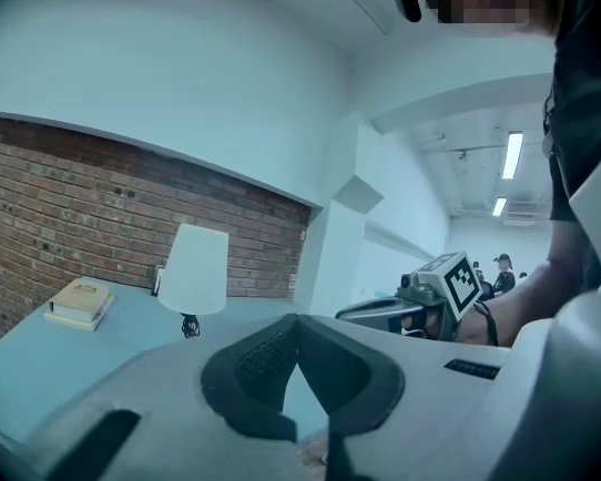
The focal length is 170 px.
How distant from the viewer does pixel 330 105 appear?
3.568 ft

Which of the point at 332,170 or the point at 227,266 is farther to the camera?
the point at 332,170

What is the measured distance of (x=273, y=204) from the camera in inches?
41.24

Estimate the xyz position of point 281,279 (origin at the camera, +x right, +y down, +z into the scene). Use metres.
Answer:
(-0.133, 0.273, 1.135)

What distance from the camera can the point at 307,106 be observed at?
961 mm

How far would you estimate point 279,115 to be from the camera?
0.854 m

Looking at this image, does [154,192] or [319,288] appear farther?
[319,288]

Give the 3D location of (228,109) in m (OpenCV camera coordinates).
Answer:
(-0.366, -0.678, 0.679)

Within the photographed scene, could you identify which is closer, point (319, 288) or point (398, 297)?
point (398, 297)

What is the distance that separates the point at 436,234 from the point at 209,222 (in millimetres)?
4186

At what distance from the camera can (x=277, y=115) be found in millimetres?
845

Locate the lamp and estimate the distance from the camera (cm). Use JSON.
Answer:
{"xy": [193, 273], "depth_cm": 31.1}

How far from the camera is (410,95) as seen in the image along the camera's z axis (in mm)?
776

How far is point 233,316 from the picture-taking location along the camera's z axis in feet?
2.386

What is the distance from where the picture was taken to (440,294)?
168mm

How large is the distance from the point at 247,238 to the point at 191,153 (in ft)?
1.808

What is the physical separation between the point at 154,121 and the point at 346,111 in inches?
55.23

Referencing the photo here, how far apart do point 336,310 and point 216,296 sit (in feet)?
3.423
